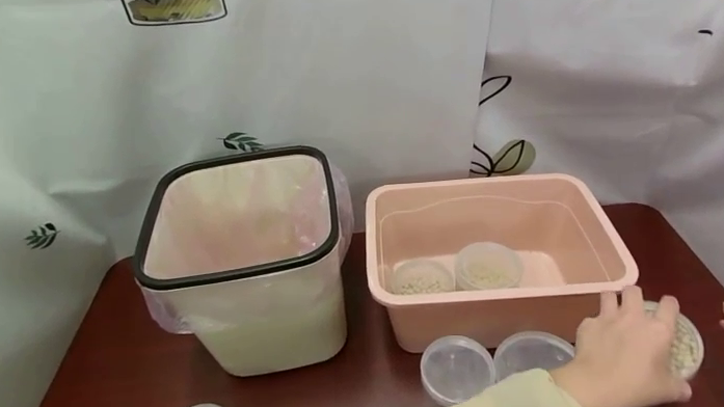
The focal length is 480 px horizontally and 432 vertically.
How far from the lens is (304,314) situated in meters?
0.570

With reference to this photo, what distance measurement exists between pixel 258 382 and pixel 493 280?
360 mm

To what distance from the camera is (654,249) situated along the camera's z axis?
32.08 inches

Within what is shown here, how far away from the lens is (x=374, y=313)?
0.756 meters

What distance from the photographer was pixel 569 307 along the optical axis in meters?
0.595

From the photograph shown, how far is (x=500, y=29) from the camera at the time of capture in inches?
23.77

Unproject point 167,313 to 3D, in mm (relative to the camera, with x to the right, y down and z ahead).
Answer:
(-205, 127, 534)

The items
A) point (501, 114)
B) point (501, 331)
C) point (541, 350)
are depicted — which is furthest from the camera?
point (501, 114)

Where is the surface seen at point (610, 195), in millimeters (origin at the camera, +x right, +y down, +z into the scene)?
(447, -16, 850)

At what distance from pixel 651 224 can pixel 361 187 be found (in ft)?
1.696

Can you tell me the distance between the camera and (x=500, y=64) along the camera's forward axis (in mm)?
662

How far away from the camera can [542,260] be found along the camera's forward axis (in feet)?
2.555

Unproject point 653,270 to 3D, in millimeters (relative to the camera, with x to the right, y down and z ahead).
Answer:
(474, 119, 786)

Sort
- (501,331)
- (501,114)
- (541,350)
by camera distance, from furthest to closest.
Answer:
1. (501,114)
2. (501,331)
3. (541,350)

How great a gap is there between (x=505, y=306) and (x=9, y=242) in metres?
0.619

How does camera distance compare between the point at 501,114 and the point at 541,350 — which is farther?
the point at 501,114

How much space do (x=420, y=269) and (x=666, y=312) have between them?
330 mm

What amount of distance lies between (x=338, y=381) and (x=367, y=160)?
35.3 centimetres

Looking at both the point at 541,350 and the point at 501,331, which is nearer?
the point at 541,350

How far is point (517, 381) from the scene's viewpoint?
40.7 centimetres

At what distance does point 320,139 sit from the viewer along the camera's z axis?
2.357ft

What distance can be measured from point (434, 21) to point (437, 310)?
16.19 inches

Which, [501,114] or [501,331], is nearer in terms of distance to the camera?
[501,331]
